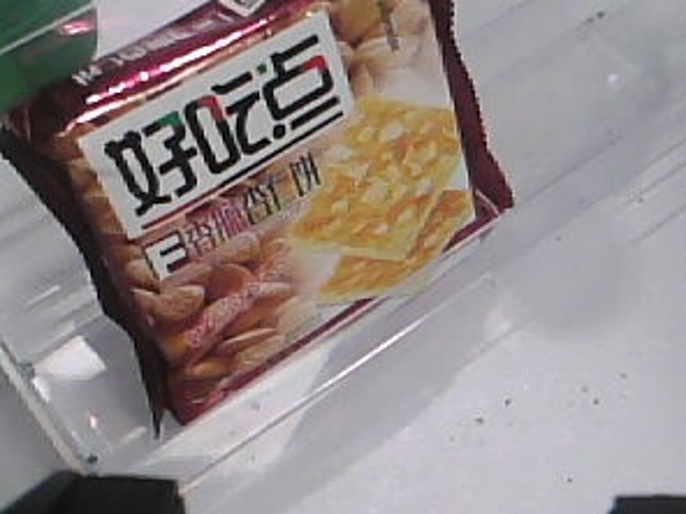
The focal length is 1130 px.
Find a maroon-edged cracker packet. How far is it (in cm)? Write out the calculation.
Location: (258, 172)
Opposite edges: (92, 268), (459, 61)
Span in pixels = sqrt((459 - 92)**2 + (268 - 61)**2) = 421 px
Real span ~ 13.3 cm
Distance = focal length * real span / span in pixels = 1130 * 13.3 / 421 = 35.7 cm
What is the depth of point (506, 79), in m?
0.475
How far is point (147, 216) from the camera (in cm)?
32.1
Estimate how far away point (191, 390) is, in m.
0.362
